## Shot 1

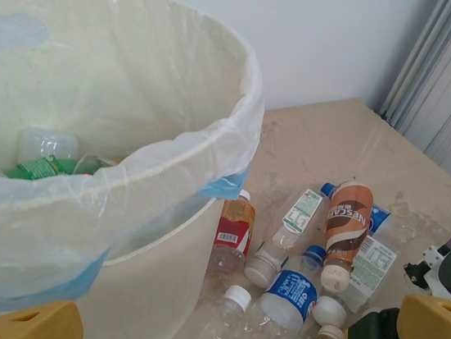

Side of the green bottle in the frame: left.
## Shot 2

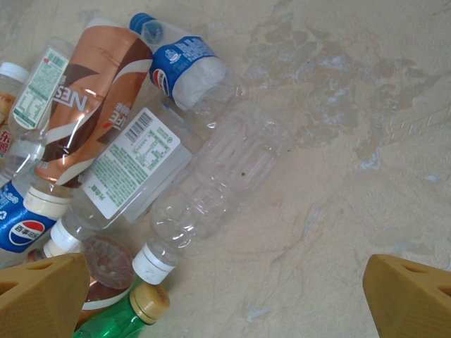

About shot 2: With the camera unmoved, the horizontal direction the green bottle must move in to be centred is right.
